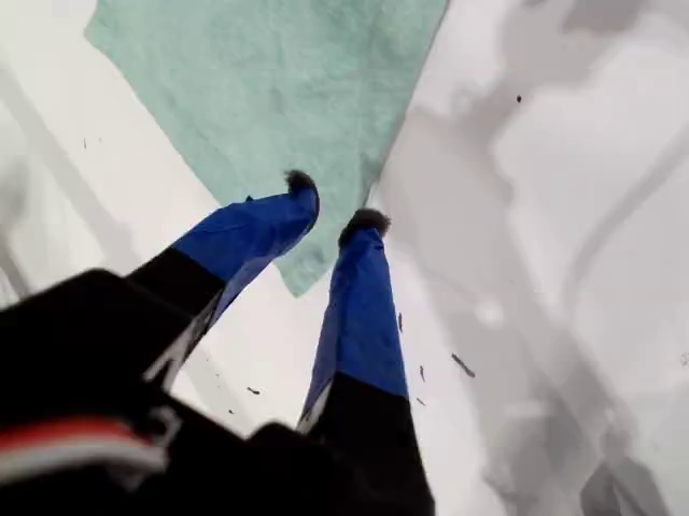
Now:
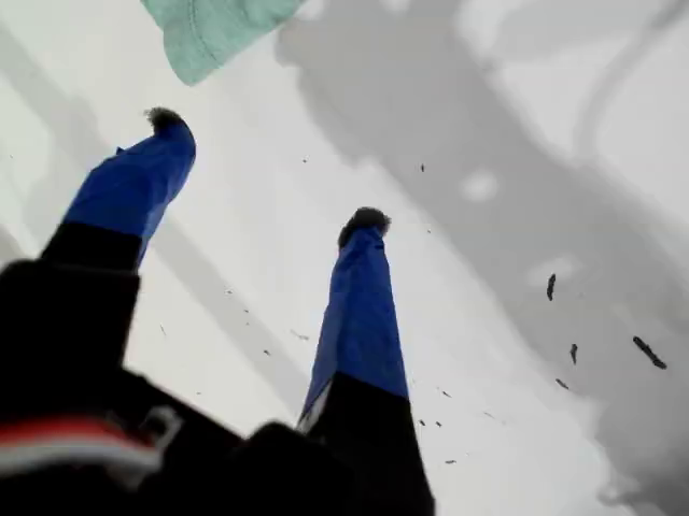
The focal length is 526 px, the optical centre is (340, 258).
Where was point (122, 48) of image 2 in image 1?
[164, 190]
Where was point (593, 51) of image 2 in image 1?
[409, 183]
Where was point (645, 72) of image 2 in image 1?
[434, 193]
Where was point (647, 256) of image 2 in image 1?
[455, 301]
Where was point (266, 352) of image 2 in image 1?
[230, 411]
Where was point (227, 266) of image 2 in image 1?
[209, 338]
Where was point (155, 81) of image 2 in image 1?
[181, 209]
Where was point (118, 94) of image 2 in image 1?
[157, 218]
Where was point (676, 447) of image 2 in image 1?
[502, 453]
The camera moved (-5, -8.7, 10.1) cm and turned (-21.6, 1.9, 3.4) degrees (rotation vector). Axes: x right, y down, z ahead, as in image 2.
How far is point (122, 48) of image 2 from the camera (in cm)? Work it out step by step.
In image 1: (164, 190)
Lens distortion: small
Corrected for the turn = (164, 190) rotated by (21.6, -1.9, -3.4) degrees = (109, -22)
Disparity in y = -22 - 48 = -70 px
Pixels from centre = -22 - 258 = -280 px
Depth = (focal length * move down - pixels from centre * move ahead) / disparity = (526 * (-8.7) - (-280) * 10.1) / (-70) = (-4576.2 - (-2828)) / (-70) = -1748.2 / (-70) = 25.0 cm
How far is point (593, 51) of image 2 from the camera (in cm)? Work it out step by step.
In image 1: (409, 183)
Lens distortion: small
Corrected for the turn = (409, 183) rotated by (21.6, -1.9, -3.4) degrees = (388, -46)
Disparity in x = 388 - 593 = -205 px
Pixels from centre = 388 - 340 = 48 px
Depth = (focal length * move right - pixels from centre * move ahead) / disparity = (526 * (-5) - 48 * 10.1) / (-205) = (-2630 - 484.8) / (-205) = -3114.8 / (-205) = 15.2 cm
